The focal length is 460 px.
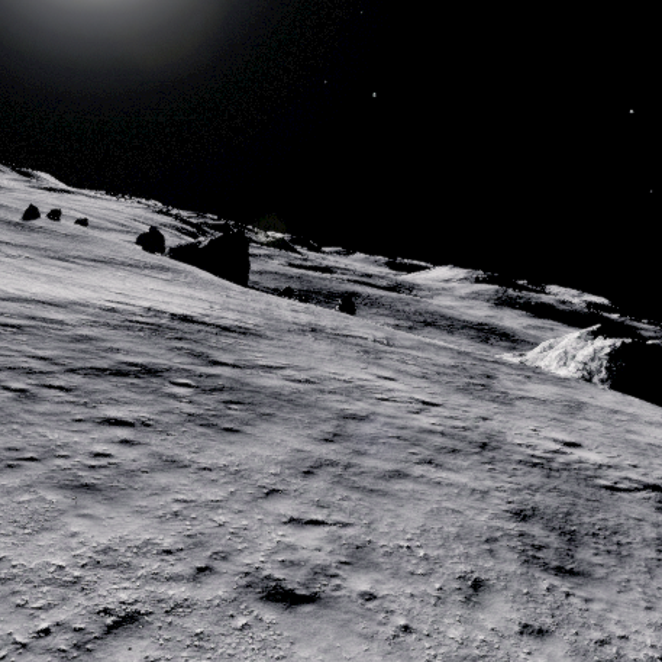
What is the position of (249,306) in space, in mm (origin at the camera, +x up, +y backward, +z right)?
(1731, -32596, -5802)

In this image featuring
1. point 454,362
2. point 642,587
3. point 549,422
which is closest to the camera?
point 642,587

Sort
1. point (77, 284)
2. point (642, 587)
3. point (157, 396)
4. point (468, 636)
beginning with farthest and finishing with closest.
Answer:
point (77, 284)
point (157, 396)
point (642, 587)
point (468, 636)

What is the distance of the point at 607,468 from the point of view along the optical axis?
16.8m

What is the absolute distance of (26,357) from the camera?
13.2 meters

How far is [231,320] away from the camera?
26077 millimetres

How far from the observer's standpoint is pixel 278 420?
13.4 metres

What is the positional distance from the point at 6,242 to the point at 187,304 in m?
17.7

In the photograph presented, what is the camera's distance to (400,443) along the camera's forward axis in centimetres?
1410

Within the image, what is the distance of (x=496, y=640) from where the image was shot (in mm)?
7091

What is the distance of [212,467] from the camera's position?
389 inches

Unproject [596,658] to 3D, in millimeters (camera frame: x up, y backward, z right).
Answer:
(-4959, -7300, 3998)

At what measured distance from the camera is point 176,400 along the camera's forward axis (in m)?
12.9

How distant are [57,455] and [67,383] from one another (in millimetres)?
3928

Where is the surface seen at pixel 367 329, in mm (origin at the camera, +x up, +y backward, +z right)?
(101, -35029, 2657)

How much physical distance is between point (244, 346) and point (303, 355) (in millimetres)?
2946

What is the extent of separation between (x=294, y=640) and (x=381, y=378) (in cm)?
1584

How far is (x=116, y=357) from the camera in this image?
49.8ft

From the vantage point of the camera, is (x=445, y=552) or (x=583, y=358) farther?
(x=583, y=358)

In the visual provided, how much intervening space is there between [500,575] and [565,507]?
491 cm

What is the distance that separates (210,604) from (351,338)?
78.9ft

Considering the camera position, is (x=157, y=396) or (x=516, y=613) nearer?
(x=516, y=613)

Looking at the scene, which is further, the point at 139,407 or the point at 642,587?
the point at 139,407
